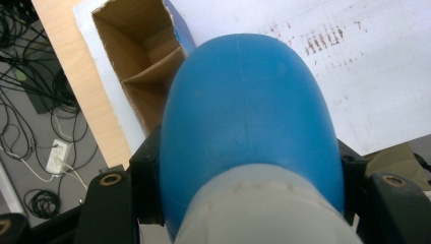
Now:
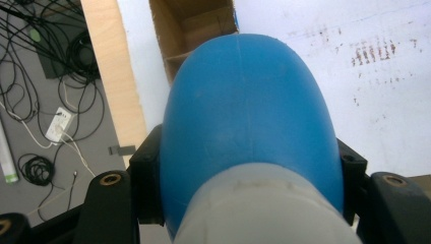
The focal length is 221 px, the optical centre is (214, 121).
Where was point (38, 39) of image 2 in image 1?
[23, 78]
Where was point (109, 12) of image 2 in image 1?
[76, 45]
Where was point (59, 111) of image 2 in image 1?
[55, 143]
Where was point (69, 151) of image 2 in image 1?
[71, 181]
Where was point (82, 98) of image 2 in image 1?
[75, 127]
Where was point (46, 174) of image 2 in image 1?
[52, 207]
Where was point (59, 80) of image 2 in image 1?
[50, 114]
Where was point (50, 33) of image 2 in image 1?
[33, 70]
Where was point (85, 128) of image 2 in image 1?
[83, 155]
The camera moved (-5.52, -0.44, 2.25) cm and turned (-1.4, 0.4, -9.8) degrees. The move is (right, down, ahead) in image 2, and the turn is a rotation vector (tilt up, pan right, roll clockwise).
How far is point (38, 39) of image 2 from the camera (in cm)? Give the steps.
Match in image 1: (23, 78)
Lens distortion: small
Corrected for the turn = (23, 78) rotated by (1.4, -0.4, 9.8) degrees = (30, 40)
Shift in x = 30 - 38 = -8 px, too small to triangulate
Depth: about 106.9 cm
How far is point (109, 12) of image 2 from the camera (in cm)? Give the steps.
Match in image 1: (76, 45)
Lens distortion: small
Corrected for the turn = (76, 45) rotated by (1.4, -0.4, 9.8) degrees = (88, 16)
Shift in x = 88 - 109 = -21 px
Pixels from centre = 88 - 214 = -126 px
Depth = (focal length * move right - pixels from centre * move ahead) / shift = (221 * (-5.52) - (-126) * 2.25) / (-21) = (-1219.92 - (-283.5)) / (-21) = -936.42 / (-21) = 44.6 cm
